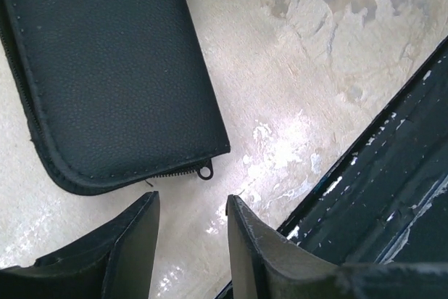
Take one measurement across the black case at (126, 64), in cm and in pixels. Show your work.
Actual size: about 9.7 cm
Edges: (21, 97), (197, 42)
Size in the image = sqrt((197 - 21)^2 + (97 - 42)^2) = 184 px
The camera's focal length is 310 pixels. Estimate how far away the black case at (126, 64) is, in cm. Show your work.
Depth = focal length * actual size / size in the image = 310 * 9.7 / 184 = 16.3 cm
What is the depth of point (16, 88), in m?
0.176
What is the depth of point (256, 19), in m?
0.207
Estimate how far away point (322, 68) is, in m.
0.216
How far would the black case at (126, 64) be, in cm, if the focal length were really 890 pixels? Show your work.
Depth = focal length * actual size / size in the image = 890 * 9.7 / 184 = 46.9 cm
